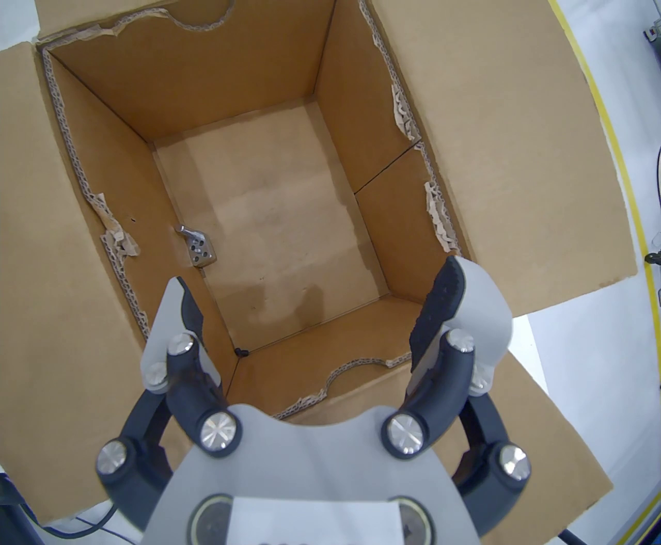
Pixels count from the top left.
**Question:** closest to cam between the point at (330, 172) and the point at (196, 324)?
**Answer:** the point at (196, 324)

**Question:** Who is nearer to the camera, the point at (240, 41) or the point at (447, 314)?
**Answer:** the point at (447, 314)

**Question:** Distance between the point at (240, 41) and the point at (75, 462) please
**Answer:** 34 cm

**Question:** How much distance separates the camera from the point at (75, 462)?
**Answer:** 14 cm

